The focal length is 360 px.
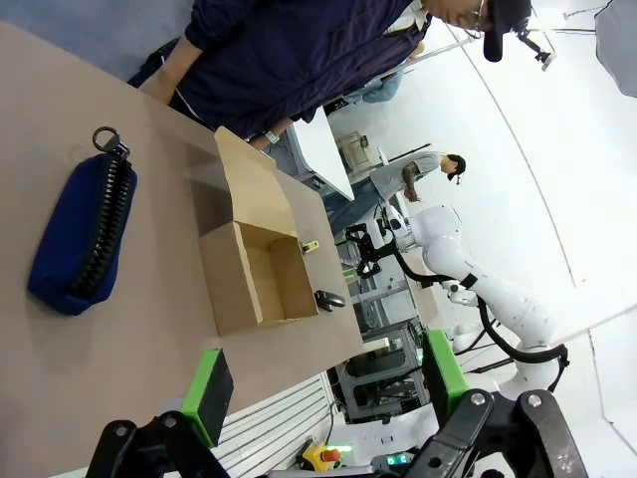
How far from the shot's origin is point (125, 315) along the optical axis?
0.433m

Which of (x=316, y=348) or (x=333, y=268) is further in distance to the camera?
(x=333, y=268)

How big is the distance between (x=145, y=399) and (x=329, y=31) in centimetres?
72.7

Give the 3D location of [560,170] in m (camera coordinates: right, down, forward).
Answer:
(2.723, -0.828, 3.382)

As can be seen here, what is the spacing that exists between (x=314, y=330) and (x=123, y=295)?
0.564 meters

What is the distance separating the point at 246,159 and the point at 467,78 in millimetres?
4239

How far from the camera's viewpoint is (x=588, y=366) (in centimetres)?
302.3

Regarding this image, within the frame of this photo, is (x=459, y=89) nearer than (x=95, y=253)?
No

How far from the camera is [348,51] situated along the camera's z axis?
0.721m

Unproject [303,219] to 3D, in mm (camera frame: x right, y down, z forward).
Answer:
(-50, -76, 1110)

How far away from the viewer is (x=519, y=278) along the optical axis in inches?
137.91

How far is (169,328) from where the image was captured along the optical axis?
498mm

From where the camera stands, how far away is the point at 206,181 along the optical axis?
0.715 m

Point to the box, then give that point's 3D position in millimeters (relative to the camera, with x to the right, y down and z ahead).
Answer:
(233,290), at (-144, 77, 590)

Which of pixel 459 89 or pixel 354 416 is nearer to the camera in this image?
pixel 354 416

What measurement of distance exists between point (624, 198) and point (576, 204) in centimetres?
65.2

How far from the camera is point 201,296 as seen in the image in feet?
1.930

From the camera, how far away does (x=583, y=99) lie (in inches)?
128.85
